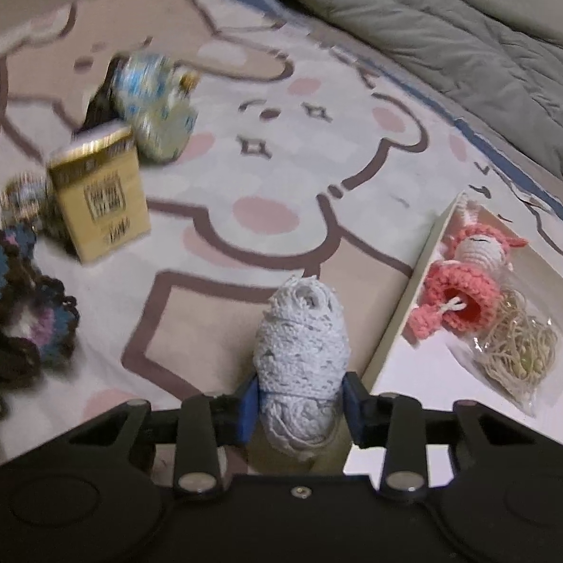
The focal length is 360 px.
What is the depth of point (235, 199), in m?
0.256
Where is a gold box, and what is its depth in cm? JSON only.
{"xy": [94, 173], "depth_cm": 16.3}
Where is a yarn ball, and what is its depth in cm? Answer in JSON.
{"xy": [302, 341], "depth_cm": 12.7}
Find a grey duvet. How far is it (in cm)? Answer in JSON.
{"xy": [514, 73], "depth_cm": 49.3}
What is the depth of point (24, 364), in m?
0.127
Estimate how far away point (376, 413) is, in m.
0.096
